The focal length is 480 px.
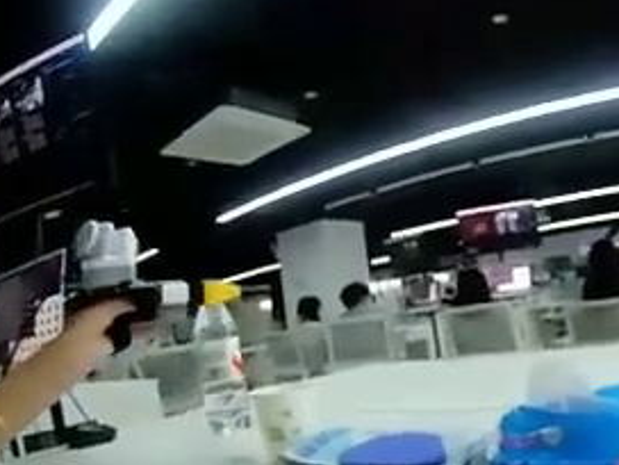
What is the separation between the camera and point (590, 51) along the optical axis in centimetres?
321.4

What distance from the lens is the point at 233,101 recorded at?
3.63m

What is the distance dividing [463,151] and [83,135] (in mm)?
4567

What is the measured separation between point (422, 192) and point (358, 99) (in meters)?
1.73

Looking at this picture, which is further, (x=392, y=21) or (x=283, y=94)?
(x=283, y=94)

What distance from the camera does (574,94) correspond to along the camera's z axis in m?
3.77

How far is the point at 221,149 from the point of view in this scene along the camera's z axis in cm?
432.8

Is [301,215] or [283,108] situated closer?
[283,108]

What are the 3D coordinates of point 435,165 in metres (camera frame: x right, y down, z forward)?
(1.369, -0.771, 5.220)

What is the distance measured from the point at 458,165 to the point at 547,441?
5.21 m

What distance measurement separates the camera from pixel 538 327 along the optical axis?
8.669ft

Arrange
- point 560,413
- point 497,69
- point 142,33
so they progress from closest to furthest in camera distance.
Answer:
point 560,413
point 142,33
point 497,69

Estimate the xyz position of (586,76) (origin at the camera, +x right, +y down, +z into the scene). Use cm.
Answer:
(228.6, -147.8, 357.2)

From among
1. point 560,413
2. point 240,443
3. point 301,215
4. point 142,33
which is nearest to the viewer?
point 560,413

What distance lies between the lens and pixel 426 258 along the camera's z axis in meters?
5.17

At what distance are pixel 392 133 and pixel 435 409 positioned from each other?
13.901 ft

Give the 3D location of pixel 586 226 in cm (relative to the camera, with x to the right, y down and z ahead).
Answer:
(293.2, -15.9, 460.1)

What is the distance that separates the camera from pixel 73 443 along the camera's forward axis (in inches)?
30.79

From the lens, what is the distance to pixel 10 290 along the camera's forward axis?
1.04 m

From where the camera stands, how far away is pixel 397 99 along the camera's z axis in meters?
4.13

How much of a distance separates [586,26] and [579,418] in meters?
3.60

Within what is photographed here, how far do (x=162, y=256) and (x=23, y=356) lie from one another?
4.86 m

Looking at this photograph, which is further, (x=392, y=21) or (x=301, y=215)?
(x=301, y=215)
